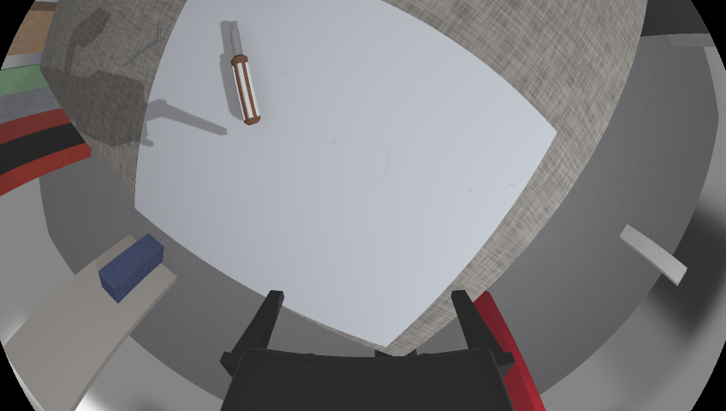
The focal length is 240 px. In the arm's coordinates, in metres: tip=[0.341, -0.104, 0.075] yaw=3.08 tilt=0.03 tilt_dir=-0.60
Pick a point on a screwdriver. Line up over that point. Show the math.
Screwdriver: pixel (243, 80)
Going straight down, the gripper lands at: (370, 208)
Error right in the image ~ -0.108 m
Error up in the image ~ 0.125 m
Image right, in the arm's axes = (cos(yaw), sin(yaw)) = (cos(3.08), sin(3.08)) = (-0.998, 0.062)
Image up, in the arm's axes = (-sin(yaw), cos(yaw)) = (-0.062, -0.998)
Move = error right * image right + error up * image up = -0.108 * (-0.998, 0.062) + 0.125 * (-0.062, -0.998) = (0.100, -0.131) m
New position = tip + move = (0.341, -0.104) + (0.100, -0.131) = (0.441, -0.235) m
Length of the move = sqrt(0.100**2 + (-0.131)**2) = 0.165 m
Lined up before the move (within 0.02 m)? 0.165 >= 0.02, so no
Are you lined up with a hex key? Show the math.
Hex key: pixel (155, 42)
Going straight down, the gripper lands at: (370, 208)
Error right in the image ~ -0.247 m
Error up in the image ~ 0.208 m
Image right, in the arm's axes = (cos(yaw), sin(yaw)) = (cos(3.08), sin(3.08)) = (-0.998, 0.062)
Image up, in the arm's axes = (-sin(yaw), cos(yaw)) = (-0.062, -0.998)
Move = error right * image right + error up * image up = -0.247 * (-0.998, 0.062) + 0.208 * (-0.062, -0.998) = (0.234, -0.223) m
New position = tip + move = (0.341, -0.104) + (0.234, -0.223) = (0.575, -0.327) m
Length of the move = sqrt(0.234**2 + (-0.223)**2) = 0.323 m
Lined up (within 0.02 m)? 0.323 >= 0.02, so no
